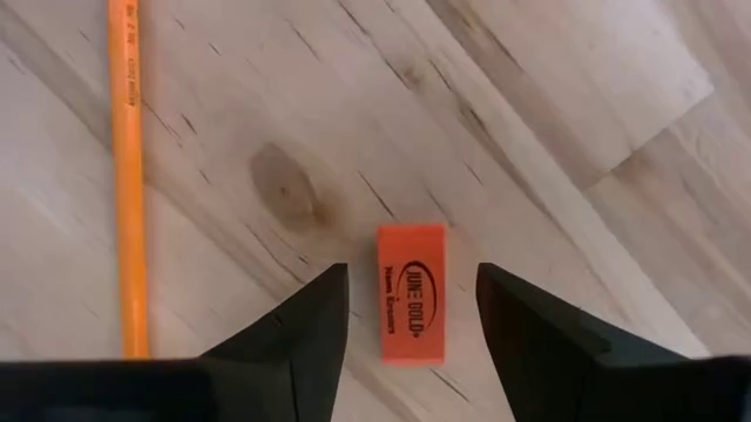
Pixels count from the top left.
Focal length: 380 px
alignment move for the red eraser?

left 0.002 m / down 0.003 m

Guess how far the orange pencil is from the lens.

0.112 m

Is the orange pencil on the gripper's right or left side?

left

